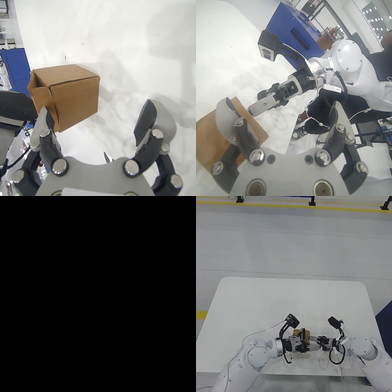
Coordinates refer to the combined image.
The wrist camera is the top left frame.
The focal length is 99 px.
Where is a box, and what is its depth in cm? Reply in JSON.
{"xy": [71, 93], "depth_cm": 13.1}
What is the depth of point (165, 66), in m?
0.095
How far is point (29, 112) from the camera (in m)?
0.133
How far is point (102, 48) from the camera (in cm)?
14.3
